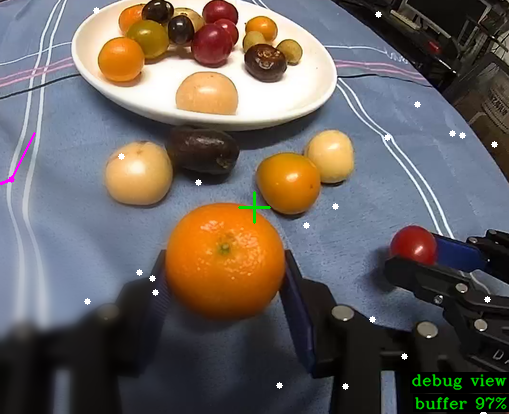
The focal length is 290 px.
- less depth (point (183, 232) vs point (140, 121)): point (183, 232)
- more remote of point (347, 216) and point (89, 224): point (347, 216)
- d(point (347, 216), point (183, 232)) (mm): 137
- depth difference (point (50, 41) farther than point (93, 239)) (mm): 85
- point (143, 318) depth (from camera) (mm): 78
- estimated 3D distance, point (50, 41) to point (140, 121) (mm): 185
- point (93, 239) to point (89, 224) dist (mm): 10
